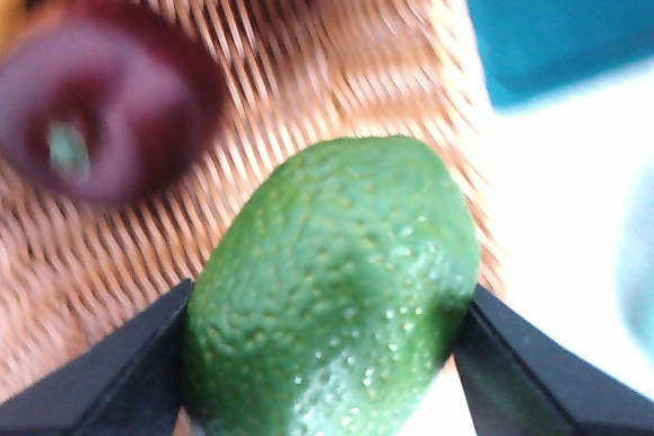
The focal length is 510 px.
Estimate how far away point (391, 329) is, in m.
0.08
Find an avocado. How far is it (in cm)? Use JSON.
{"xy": [332, 289], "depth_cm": 8.2}
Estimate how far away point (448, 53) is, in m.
0.16
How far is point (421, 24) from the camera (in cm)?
15.9
